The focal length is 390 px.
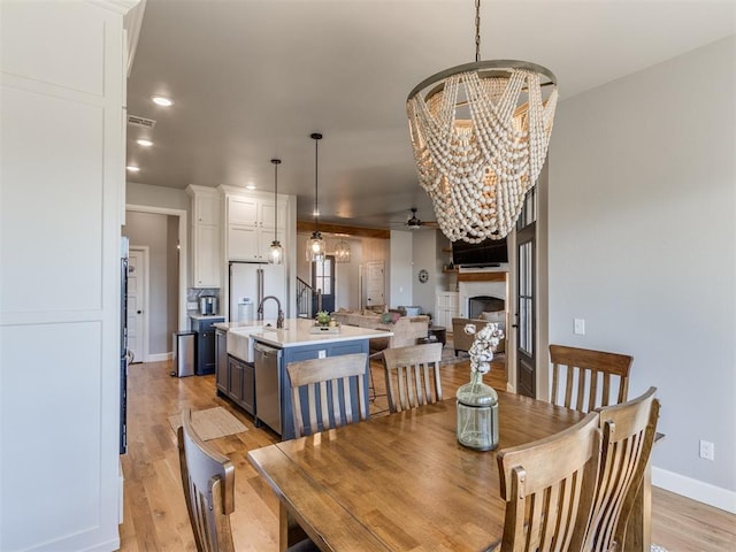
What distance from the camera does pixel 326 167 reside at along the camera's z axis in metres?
5.19

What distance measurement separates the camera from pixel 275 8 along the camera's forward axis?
2.17m

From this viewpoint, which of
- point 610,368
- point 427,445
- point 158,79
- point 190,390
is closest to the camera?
point 427,445

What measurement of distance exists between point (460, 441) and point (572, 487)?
2.09 ft

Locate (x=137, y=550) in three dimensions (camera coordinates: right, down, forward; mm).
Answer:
(-1218, 1449, 2078)

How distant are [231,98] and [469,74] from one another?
2509 millimetres

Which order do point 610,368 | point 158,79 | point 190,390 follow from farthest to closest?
point 190,390 → point 158,79 → point 610,368

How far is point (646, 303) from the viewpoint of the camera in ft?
9.25

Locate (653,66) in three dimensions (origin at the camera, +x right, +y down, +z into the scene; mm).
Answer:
(2015, -1480, 2773)

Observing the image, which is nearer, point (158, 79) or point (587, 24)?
point (587, 24)

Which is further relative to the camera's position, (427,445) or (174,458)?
(174,458)

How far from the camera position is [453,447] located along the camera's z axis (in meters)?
1.59

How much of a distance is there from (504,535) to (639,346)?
2.60 metres

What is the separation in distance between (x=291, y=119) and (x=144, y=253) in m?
4.80

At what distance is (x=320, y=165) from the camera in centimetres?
509

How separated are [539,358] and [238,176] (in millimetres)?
4571

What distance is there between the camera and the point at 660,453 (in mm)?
2746

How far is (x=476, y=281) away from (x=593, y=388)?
7.84m

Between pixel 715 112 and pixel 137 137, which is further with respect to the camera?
pixel 137 137

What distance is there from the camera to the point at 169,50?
2578mm

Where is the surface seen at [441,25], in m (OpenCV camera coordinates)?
(0.43, -1.46, 2.30)

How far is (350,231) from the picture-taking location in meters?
10.3

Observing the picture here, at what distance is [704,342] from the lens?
100 inches
